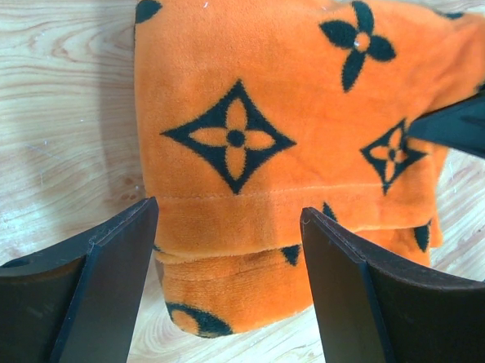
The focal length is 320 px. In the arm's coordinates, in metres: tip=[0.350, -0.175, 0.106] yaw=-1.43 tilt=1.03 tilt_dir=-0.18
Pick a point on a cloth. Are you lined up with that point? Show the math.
Cloth: pixel (282, 93)
Where the gripper would land if lowered vertically: (205, 206)
Gap right in the image ≈ 0.036 m
Gap up in the image ≈ 0.064 m
Image right, in the arm's axes = (cos(yaw), sin(yaw)) = (cos(-1.43), sin(-1.43)) = (0.140, -0.990)
Image up, in the arm's axes = (-sin(yaw), cos(yaw)) = (0.990, 0.140)
Move = gap right · image right + gap up · image up = 0.036 · (0.140, -0.990) + 0.064 · (0.990, 0.140) = (0.068, -0.027) m
New position = tip + move = (0.350, -0.175) + (0.068, -0.027) = (0.418, -0.202) m
Length of the move = √(0.068² + (-0.027)²) = 0.073 m
Lined up (within 0.02 m)? 0.073 ≥ 0.02, so no
